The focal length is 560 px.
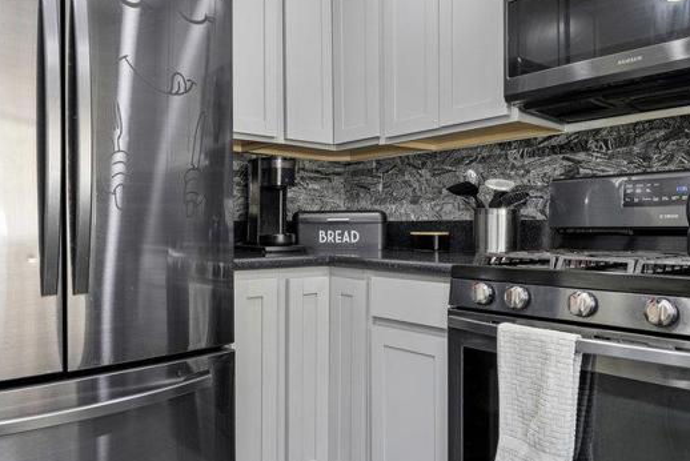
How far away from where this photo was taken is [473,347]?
1661 millimetres

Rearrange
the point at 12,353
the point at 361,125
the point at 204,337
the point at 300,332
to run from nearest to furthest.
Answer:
the point at 12,353 → the point at 204,337 → the point at 300,332 → the point at 361,125

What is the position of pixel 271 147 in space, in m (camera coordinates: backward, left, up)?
(-2.62, 0.35, 0.39)

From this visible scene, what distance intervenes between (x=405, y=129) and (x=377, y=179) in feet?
1.89

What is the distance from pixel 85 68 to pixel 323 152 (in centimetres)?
152

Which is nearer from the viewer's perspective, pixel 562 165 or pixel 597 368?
pixel 597 368

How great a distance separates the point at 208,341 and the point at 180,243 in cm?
31

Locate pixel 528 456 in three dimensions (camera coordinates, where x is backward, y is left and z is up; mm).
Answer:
(-1482, -468, -584)

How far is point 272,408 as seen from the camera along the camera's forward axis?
205cm

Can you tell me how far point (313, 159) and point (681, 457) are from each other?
2.04 m

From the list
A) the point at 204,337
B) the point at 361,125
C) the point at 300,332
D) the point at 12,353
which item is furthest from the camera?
the point at 361,125

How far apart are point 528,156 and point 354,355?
1.05 m

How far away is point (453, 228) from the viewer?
2496mm

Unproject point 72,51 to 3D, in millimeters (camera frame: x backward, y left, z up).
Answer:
(-1350, 674, 441)

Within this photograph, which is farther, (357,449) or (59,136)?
(357,449)

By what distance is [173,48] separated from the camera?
5.08 ft

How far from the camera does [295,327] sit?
2.11 m

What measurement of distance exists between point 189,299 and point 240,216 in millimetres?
1074

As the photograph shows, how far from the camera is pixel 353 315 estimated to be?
2.14 metres

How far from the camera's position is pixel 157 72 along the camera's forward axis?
1515mm

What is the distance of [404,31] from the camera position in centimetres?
237

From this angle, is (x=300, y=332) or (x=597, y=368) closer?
(x=597, y=368)

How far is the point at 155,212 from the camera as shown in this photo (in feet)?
4.93
